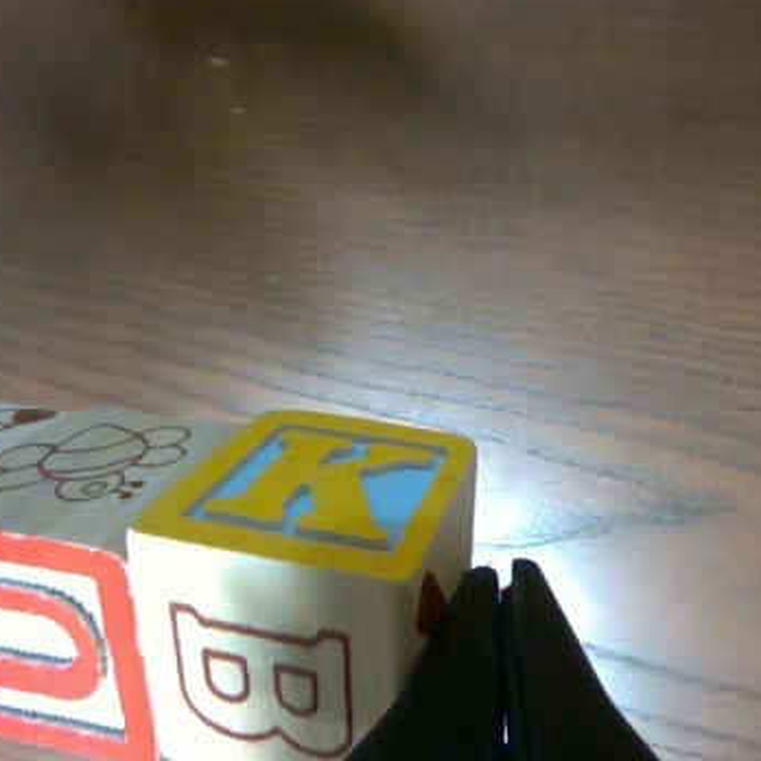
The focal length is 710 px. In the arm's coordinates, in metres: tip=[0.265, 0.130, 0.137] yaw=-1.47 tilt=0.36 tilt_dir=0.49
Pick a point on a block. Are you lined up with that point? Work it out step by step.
Block: at (7, 539)
Going straight down, the gripper lands at: (549, 423)
Offset right in the image ≈ -0.056 m
Offset up in the image ≈ 0.014 m (as if seen from straight overhead; perspective puts the point's pixel below the landing spot)
Image right, in the arm's axes = (cos(yaw), sin(yaw)) = (cos(-1.47), sin(-1.47)) = (0.101, -0.995)
Image up, in the arm's axes = (-sin(yaw), cos(yaw)) = (0.995, 0.101)
Move = offset right × image right + offset up × image up = -0.056 × (0.101, -0.995) + 0.014 × (0.995, 0.101) = (0.008, 0.057) m
Goal = tip + move = (0.265, 0.130) + (0.008, 0.057) = (0.273, 0.187) m
Distance to move = √(0.008² + 0.057²) = 0.058 m
Lined up (within 0.02 m)? 0.058 ≥ 0.02, so no
